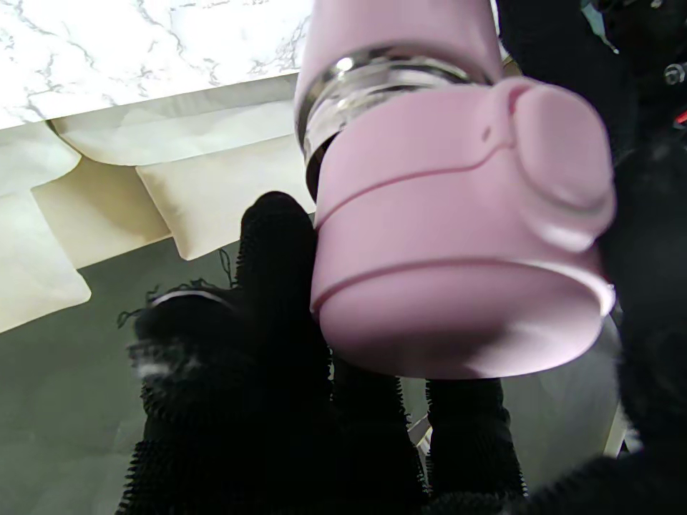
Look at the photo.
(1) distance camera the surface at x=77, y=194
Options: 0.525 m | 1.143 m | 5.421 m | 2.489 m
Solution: 0.525 m
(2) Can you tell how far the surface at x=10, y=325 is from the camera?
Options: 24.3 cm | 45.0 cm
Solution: 45.0 cm
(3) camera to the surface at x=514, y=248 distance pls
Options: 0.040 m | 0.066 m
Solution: 0.066 m
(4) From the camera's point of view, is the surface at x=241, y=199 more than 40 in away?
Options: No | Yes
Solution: No
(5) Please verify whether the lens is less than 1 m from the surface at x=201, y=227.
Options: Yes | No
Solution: Yes
